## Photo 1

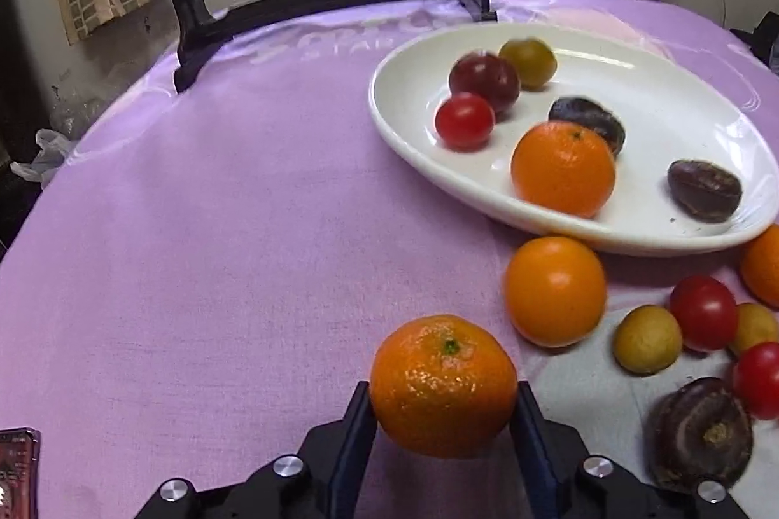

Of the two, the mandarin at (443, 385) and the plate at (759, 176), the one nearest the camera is the mandarin.
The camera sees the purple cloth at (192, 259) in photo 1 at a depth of 0.172 m.
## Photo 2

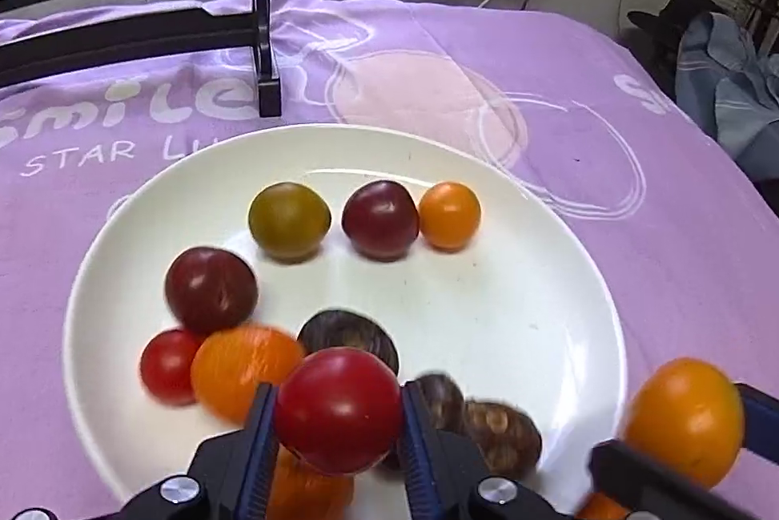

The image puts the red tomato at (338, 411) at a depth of 0.102 m.
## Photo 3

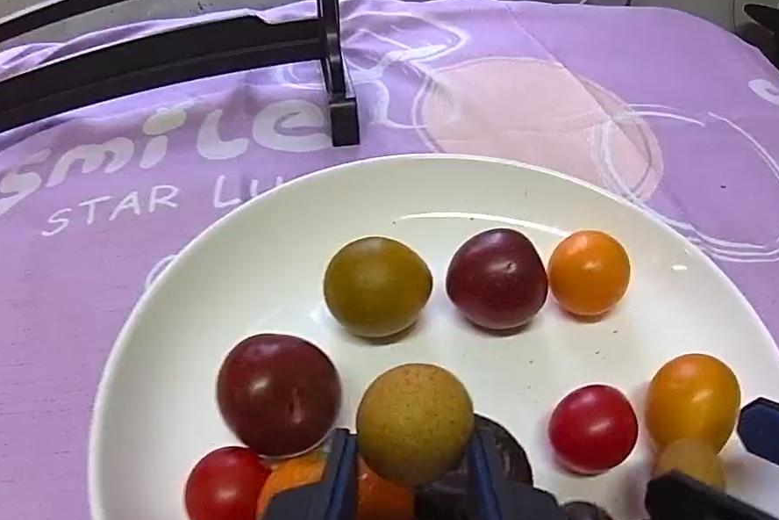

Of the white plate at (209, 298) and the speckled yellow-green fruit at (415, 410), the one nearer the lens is the speckled yellow-green fruit.
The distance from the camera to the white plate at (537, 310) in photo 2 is 0.244 m.
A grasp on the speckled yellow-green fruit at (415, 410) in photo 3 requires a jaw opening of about 0.024 m.
